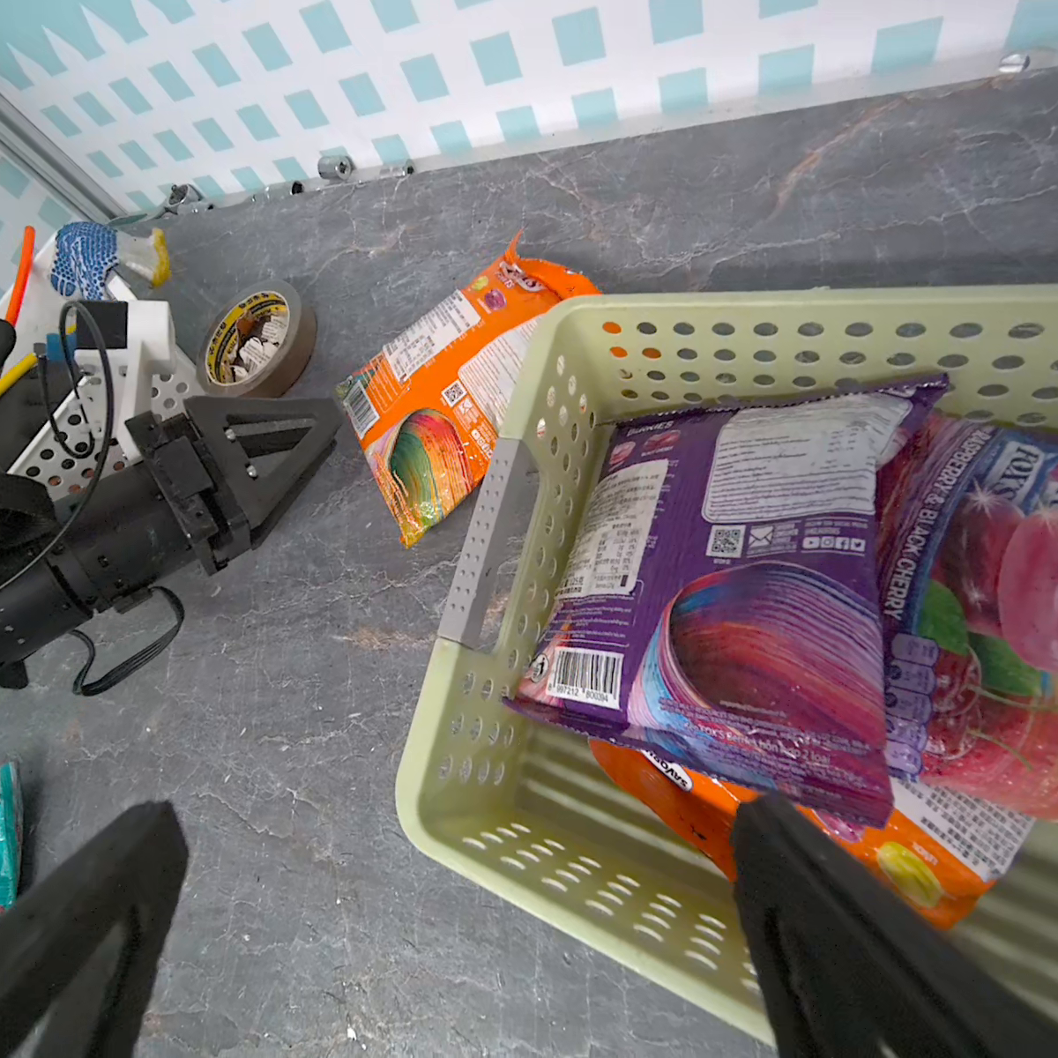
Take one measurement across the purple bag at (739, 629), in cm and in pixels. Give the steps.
Actual size ≈ 13.4 cm
Endpoints: (695, 768), (812, 399)
Size in the image = √((812 − 695)² + (768 − 399)²) = 387 px
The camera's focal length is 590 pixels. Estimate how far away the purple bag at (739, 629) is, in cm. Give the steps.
Distance from the camera = focal length × actual size / size in the image = 590 × 13.4 / 387 = 20.4 cm
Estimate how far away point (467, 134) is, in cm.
48.0
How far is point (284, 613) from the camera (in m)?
0.370
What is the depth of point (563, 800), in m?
0.261
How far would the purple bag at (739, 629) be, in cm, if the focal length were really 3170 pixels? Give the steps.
Distance from the camera = focal length × actual size / size in the image = 3170 × 13.4 / 387 = 109.8 cm
